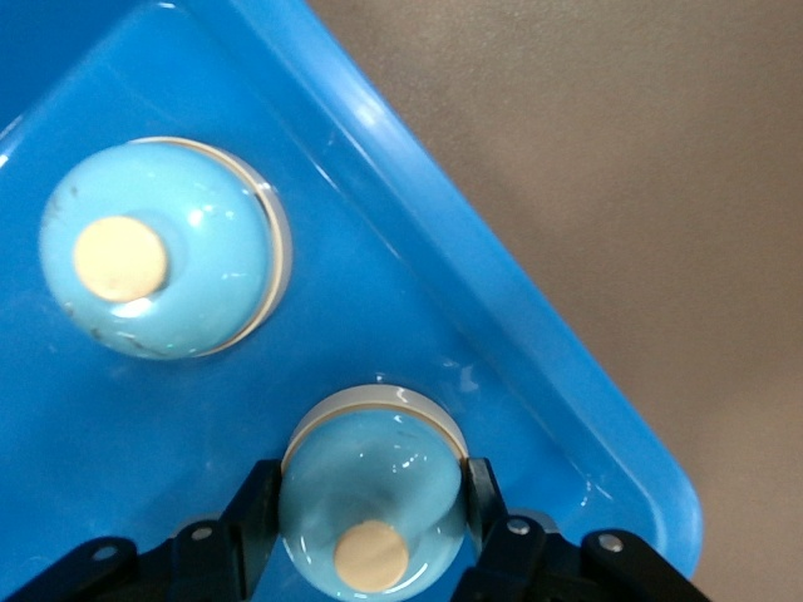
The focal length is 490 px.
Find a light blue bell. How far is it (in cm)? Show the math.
Position in the image: (375, 503)
Endpoints: (280, 492), (462, 492)
Span in the image = 462 - 280 = 182 px
True span ≈ 5.2 cm
Distance = focal length · true span / span in the image = 490 · 5.2 / 182 = 14.0 cm
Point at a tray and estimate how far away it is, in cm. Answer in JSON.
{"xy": [502, 315], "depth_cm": 12.8}
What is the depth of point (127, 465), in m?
0.167
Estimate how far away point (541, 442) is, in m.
0.169
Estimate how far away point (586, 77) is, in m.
0.148
